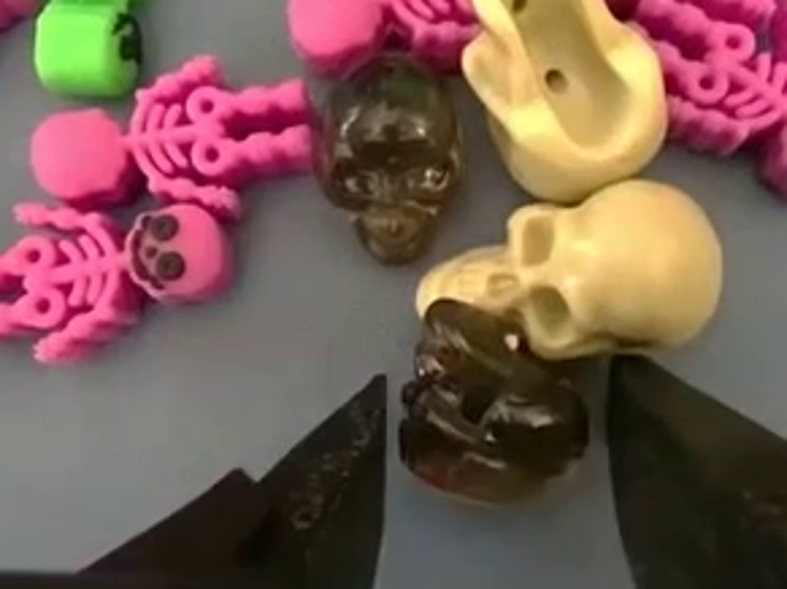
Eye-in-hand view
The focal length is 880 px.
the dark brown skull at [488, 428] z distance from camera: 0.095 m
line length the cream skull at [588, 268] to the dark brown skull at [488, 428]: 0.020 m
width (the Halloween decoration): 0.017 m
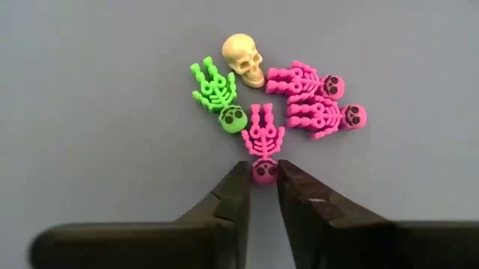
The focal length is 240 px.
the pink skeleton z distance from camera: 0.108 m
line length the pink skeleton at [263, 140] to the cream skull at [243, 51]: 0.040 m
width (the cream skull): 0.014 m
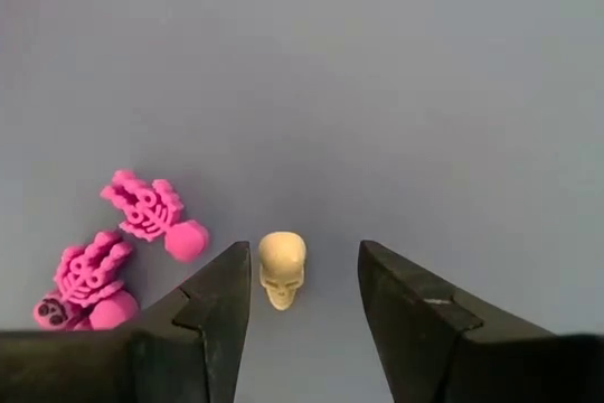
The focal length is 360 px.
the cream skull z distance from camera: 0.108 m
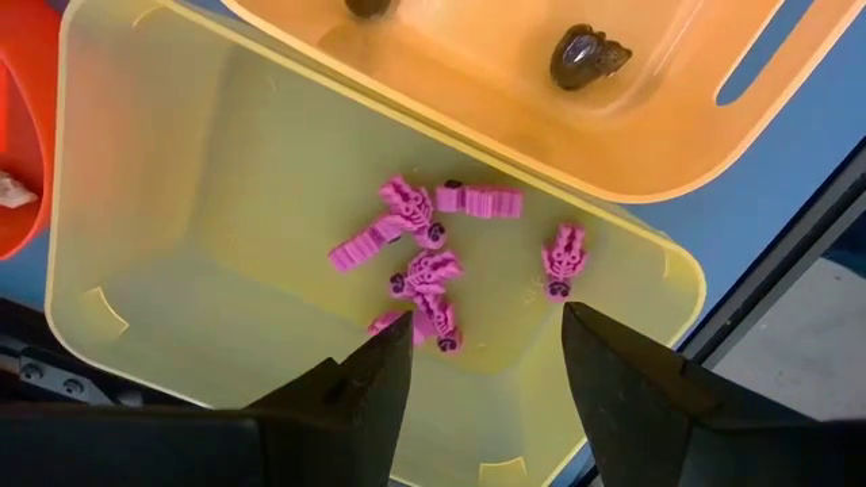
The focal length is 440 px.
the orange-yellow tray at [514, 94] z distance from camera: 0.160 m
